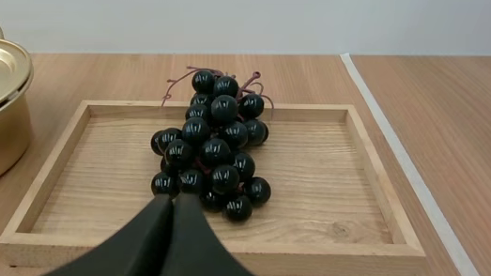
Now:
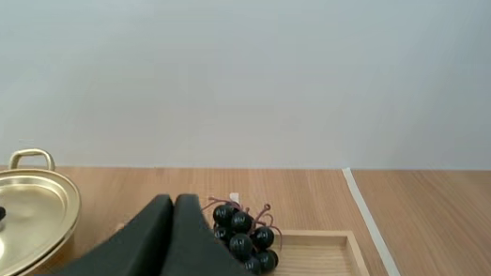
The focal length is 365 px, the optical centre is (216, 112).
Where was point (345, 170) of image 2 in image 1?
[343, 55]
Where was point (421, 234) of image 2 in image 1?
[427, 113]
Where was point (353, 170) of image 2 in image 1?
[352, 55]
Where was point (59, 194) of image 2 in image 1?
[6, 61]
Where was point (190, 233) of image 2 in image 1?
on the gripper
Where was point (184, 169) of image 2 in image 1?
[162, 54]
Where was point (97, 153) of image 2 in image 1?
[60, 36]
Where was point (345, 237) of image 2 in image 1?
[345, 111]
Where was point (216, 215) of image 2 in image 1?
[196, 82]
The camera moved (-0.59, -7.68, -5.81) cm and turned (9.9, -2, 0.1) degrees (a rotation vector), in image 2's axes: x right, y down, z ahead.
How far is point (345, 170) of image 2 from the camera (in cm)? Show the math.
Same point in image 1: (343, 55)
Lens distortion: small
Corrected for the turn = (343, 55) rotated by (-9.9, 2, -0.1) degrees = (356, 118)
Disparity in y = 118 − 170 = -52 px
Pixels from centre = 118 − 112 = 6 px
Depth = (focal length × move down − pixels from centre × move ahead) ÷ disparity = (365 × (-7.68) − 6 × (-5.81)) ÷ (-52) = (-2803.2 − (-34.86)) ÷ (-52) = -2768.34 ÷ (-52) = 53.2 cm
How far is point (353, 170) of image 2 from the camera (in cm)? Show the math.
Same point in image 1: (352, 55)
Lens distortion: small
Corrected for the turn = (352, 55) rotated by (-9.9, 2, -0.1) degrees = (365, 118)
Disparity in y = 118 − 170 = -52 px
Pixels from centre = 118 − 112 = 6 px
Depth = (focal length × move down − pixels from centre × move ahead) ÷ disparity = (365 × (-7.68) − 6 × (-5.81)) ÷ (-52) = (-2803.2 − (-34.86)) ÷ (-52) = -2768.34 ÷ (-52) = 53.2 cm
